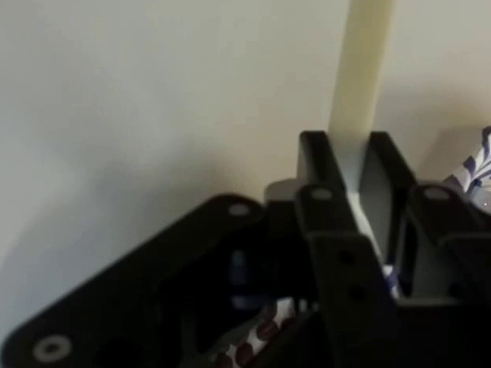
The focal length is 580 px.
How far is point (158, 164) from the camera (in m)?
0.25
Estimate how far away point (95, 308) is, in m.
0.09
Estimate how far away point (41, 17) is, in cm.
25.2
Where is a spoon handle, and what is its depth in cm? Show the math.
Position in the image: (371, 16)
Edge pixels: (343, 39), (386, 47)
Size in the image = sqrt((386 - 343)^2 + (47 - 39)^2) = 44 px
Physical size ≈ 1.2 cm
Depth = focal length * physical size / size in the image = 580 * 1.2 / 44 = 15.8 cm
